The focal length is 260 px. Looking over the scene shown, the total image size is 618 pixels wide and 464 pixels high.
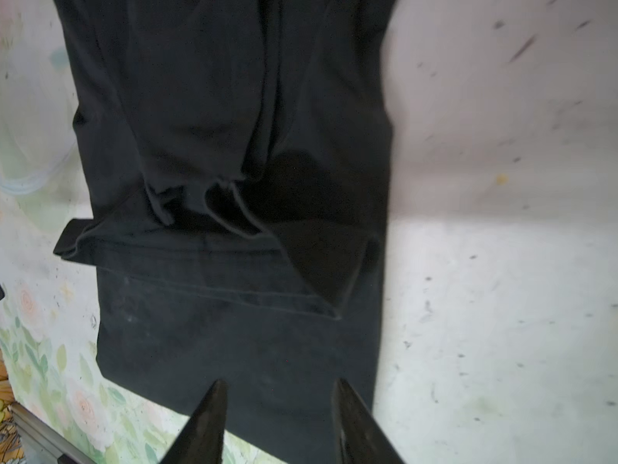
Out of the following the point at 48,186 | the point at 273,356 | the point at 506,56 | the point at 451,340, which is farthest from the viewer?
the point at 48,186

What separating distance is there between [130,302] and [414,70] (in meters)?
0.283

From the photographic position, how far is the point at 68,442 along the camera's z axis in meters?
0.394

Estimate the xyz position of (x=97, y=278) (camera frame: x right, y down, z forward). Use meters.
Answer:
(-0.229, 0.046, 0.253)

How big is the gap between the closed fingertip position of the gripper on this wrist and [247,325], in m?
0.094

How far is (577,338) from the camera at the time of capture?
13.6cm

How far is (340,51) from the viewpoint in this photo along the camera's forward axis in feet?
0.431

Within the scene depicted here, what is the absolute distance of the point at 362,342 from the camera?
0.159 metres

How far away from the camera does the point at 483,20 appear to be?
129 millimetres

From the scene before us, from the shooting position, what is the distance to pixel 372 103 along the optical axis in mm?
138

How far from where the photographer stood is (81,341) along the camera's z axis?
314 millimetres

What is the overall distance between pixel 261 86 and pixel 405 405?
20.4cm

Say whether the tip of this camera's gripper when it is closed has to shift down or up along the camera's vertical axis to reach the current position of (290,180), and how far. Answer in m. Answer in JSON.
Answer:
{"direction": "up", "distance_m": 0.083}

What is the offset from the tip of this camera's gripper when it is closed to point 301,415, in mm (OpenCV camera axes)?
(6, 65, 85)

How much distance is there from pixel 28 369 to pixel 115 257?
1.463 ft

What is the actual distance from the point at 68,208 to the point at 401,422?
382 mm

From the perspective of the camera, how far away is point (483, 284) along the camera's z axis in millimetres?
145

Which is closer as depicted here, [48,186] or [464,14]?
[464,14]

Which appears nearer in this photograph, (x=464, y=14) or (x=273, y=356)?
(x=464, y=14)

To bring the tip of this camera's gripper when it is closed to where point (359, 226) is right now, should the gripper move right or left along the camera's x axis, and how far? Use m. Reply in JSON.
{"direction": "right", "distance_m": 0.039}

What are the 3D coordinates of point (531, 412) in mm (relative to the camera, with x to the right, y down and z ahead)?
(116, 89, 147)

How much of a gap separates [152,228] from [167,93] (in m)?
0.093

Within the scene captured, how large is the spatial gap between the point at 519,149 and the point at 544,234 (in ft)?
0.126

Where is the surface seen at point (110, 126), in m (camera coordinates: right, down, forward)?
(-0.169, -0.083, 0.205)

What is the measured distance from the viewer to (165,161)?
185mm

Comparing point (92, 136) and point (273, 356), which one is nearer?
point (273, 356)

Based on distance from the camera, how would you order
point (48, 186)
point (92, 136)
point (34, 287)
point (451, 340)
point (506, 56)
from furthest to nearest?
point (34, 287)
point (48, 186)
point (92, 136)
point (451, 340)
point (506, 56)
